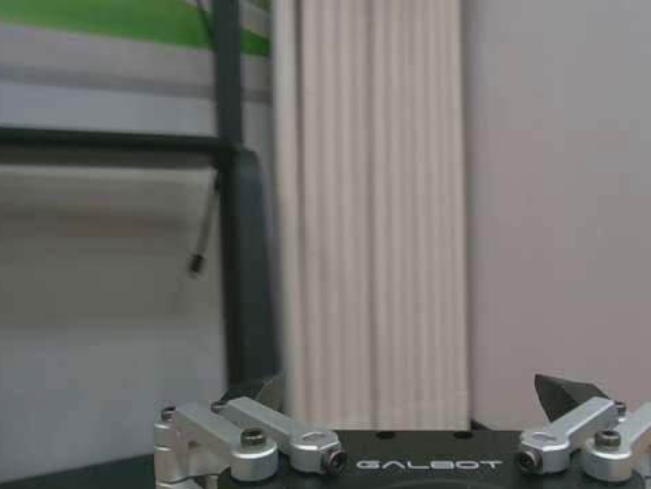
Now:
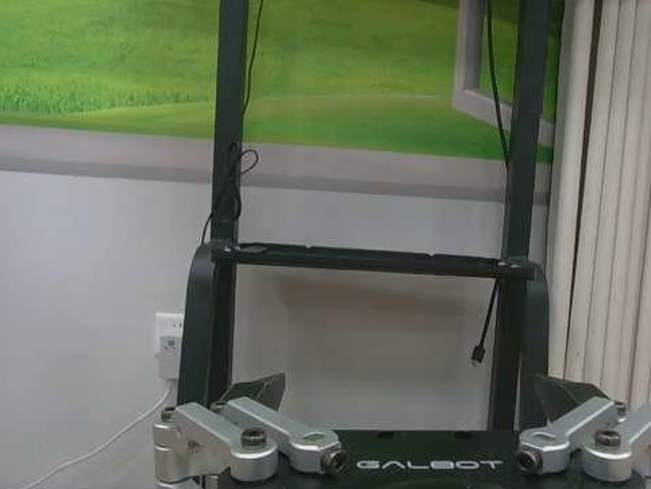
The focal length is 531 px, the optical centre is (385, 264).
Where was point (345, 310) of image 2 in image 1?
[18, 237]
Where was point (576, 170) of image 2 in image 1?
[288, 52]
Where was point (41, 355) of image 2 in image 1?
out of view
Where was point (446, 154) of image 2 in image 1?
[138, 38]
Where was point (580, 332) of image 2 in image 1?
[311, 232]
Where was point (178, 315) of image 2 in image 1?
out of view
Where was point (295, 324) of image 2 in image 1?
out of view
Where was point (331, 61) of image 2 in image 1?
out of view
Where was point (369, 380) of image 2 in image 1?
[67, 324]
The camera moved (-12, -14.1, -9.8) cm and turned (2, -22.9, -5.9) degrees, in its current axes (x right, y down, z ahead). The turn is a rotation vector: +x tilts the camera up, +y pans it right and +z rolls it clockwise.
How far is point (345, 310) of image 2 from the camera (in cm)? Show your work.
Same point in image 1: (18, 237)
Lens distortion: small
With the camera's turn undone = (18, 237) rotated by (-2, 22.9, 5.9) degrees = (278, 237)
Shift in y = 237 - 310 = -73 px
Pixels from centre = 237 - 264 = -27 px
Depth = (focal length * move down - pixels from centre * move ahead) / shift = (531 * (-14.1) - (-27) * (-9.8)) / (-73) = (-7487.1 - 264.6) / (-73) = -7751.7 / (-73) = 106.2 cm
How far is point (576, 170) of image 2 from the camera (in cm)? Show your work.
Same point in image 1: (288, 52)
Lens distortion: small
With the camera's turn undone = (288, 52) rotated by (-2, 22.9, 5.9) degrees = (524, 72)
Shift in y = 72 - 170 = -98 px
Pixels from centre = 72 - 264 = -192 px
Depth = (focal length * move down - pixels from centre * move ahead) / shift = (531 * (-14.1) - (-192) * (-9.8)) / (-98) = (-7487.1 - 1881.6) / (-98) = -9368.7 / (-98) = 95.6 cm
